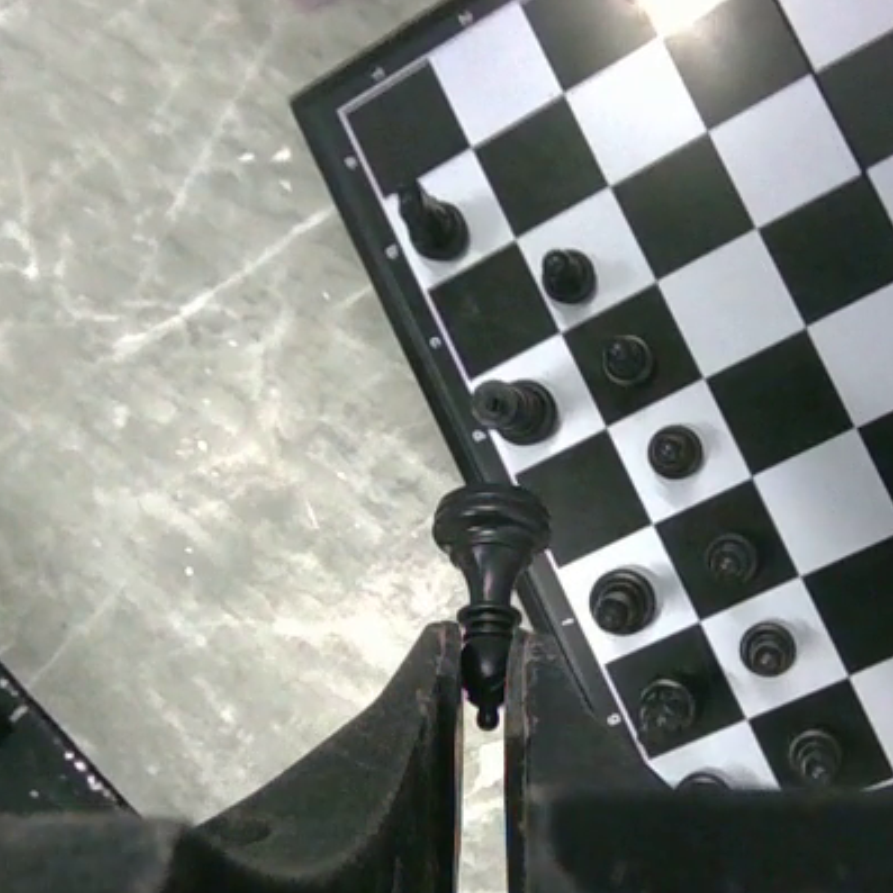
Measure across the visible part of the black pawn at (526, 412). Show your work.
Real span: about 2.5 cm
Endpoints: (473, 412), (556, 412)
Span in pixels = 556 - 473 = 83 px
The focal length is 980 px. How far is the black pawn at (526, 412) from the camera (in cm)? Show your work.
Distance from the camera = focal length * real span / span in pixels = 980 * 2.5 / 83 = 29.5 cm
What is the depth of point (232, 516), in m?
0.34
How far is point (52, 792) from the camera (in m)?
0.36
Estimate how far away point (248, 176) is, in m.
0.33
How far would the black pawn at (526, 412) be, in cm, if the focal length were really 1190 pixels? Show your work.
Distance from the camera = focal length * real span / span in pixels = 1190 * 2.5 / 83 = 35.8 cm
